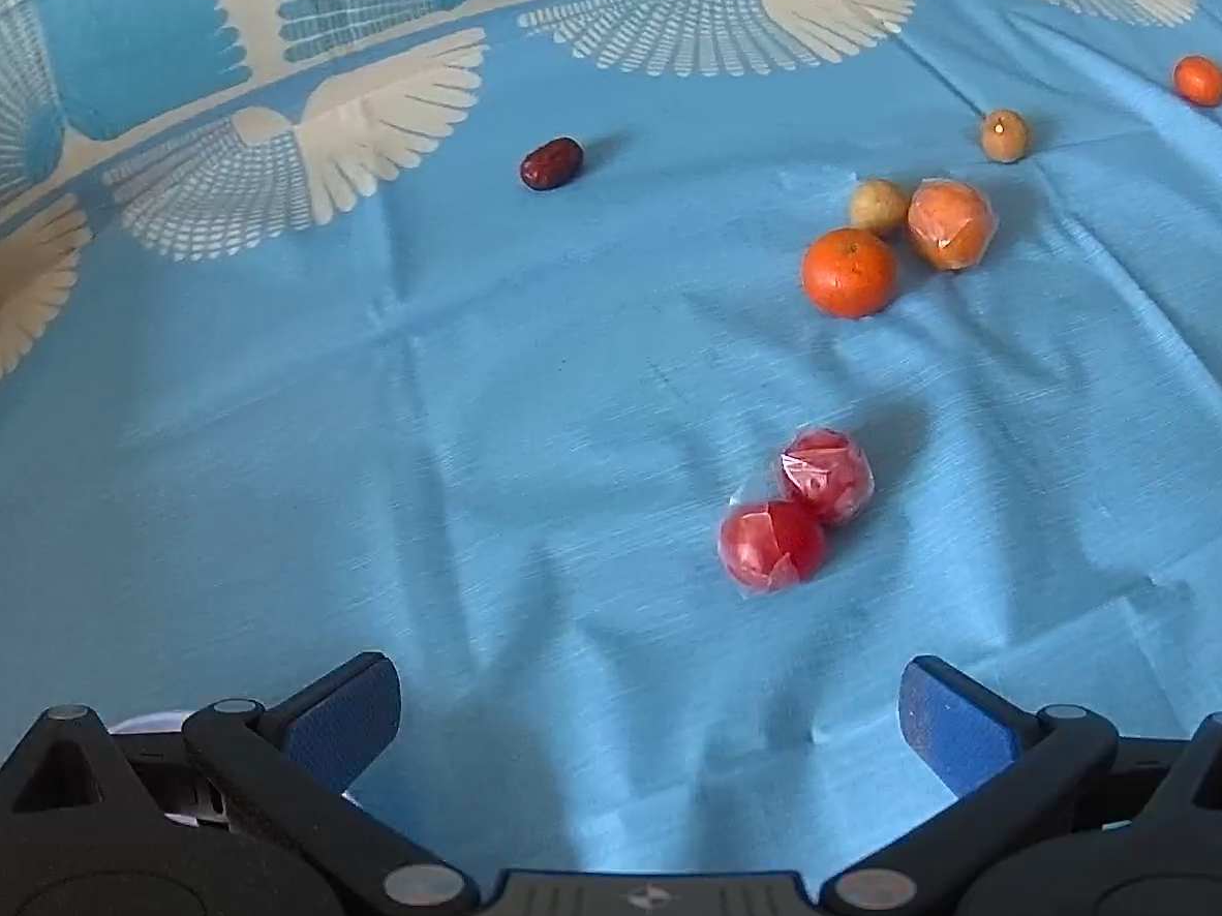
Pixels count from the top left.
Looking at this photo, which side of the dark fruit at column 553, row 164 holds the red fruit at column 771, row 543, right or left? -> right
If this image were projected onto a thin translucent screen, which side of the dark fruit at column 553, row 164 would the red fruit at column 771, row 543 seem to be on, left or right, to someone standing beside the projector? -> right
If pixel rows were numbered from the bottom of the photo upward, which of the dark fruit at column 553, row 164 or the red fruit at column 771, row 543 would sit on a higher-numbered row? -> the dark fruit
